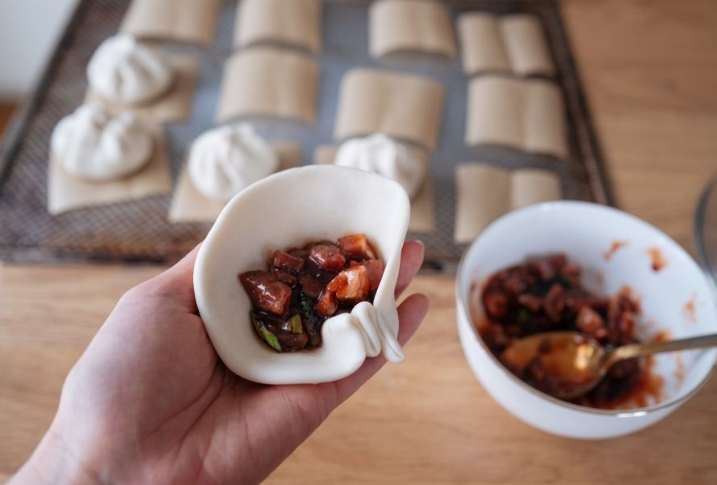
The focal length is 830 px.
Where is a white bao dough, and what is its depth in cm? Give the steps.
Position in the image: (295, 226)
Edge pixels: (239, 375), (360, 171)
Size in pixels = sqrt((360 - 239)^2 + (375 - 171)^2) = 237 px
True size: about 9.8 cm
Distance = focal length * true size / size in pixels = 830 * 9.8 / 237 = 34.3 cm
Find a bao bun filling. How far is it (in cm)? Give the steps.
Position in the image: (310, 288)
Edge pixels: (252, 324), (375, 251)
Size in pixels = sqrt((375 - 252)^2 + (324 - 251)^2) = 143 px
True size: about 5.9 cm
Distance = focal length * true size / size in pixels = 830 * 5.9 / 143 = 34.2 cm
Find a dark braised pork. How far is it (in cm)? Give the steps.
Position in the image: (559, 311)
Edge pixels: (488, 280), (643, 366)
Size in pixels = sqrt((643 - 488)^2 + (366 - 280)^2) = 177 px
True size: about 8.8 cm
Distance = focal length * true size / size in pixels = 830 * 8.8 / 177 = 41.3 cm
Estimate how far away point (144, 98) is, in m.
0.53
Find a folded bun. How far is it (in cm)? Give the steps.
Position in the image: (101, 144)
Edge pixels: (51, 141), (153, 146)
Size in pixels = sqrt((153 - 51)^2 + (146 - 141)^2) = 102 px
True size: about 6.0 cm
Distance = focal length * true size / size in pixels = 830 * 6.0 / 102 = 48.8 cm
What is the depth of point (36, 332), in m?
0.42
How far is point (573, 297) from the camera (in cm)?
41.5
